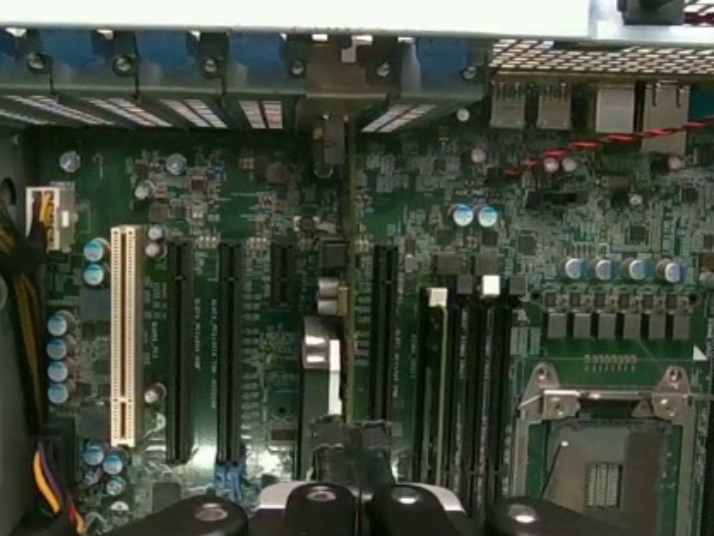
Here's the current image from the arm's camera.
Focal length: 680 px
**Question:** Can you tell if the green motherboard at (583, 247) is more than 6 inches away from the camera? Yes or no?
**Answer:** yes

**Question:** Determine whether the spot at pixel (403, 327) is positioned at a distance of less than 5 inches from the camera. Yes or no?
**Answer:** no

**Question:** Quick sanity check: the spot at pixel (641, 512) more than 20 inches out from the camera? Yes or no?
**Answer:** no

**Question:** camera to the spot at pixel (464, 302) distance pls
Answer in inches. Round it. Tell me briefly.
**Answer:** Approximately 11 inches.

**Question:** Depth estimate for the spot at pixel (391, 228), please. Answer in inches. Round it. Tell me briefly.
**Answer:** Close to 11 inches.

